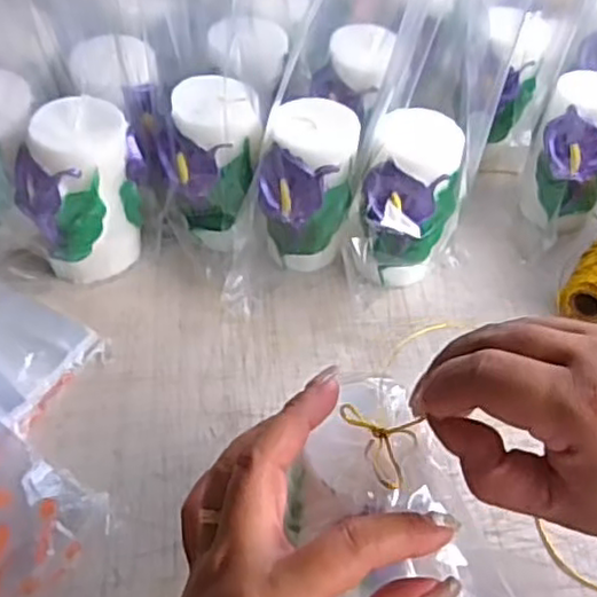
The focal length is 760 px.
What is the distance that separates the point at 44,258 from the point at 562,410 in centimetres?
35.9

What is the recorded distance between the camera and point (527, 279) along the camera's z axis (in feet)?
1.708

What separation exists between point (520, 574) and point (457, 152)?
0.780 ft

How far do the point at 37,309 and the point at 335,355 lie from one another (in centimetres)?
18.6

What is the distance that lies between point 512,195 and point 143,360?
0.308 metres

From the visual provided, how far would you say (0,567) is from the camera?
1.187ft

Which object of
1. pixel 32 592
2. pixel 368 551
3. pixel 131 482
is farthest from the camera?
pixel 131 482

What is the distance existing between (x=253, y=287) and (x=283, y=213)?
0.204 ft

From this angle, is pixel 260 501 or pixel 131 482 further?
pixel 131 482

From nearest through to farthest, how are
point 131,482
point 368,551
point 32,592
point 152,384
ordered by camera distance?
point 368,551
point 32,592
point 131,482
point 152,384

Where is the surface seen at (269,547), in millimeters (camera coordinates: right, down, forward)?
(-10, 88, 270)

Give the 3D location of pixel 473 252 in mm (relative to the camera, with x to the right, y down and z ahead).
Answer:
(125, -33, 535)

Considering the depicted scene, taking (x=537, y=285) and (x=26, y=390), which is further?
(x=537, y=285)

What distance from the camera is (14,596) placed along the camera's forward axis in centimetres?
35.8

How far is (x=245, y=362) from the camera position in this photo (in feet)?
1.520

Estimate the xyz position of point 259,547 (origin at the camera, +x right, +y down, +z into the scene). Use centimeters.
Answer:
(-1.3, 8.7, 26.8)

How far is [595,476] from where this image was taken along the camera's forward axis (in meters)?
0.236

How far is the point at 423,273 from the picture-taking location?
1.698 feet

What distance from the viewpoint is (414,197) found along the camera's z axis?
44.9 cm

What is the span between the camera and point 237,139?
0.452 meters

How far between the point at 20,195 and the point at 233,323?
0.480 ft

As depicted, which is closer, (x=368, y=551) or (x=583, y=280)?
(x=368, y=551)

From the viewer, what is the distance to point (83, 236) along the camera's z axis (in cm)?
46.0
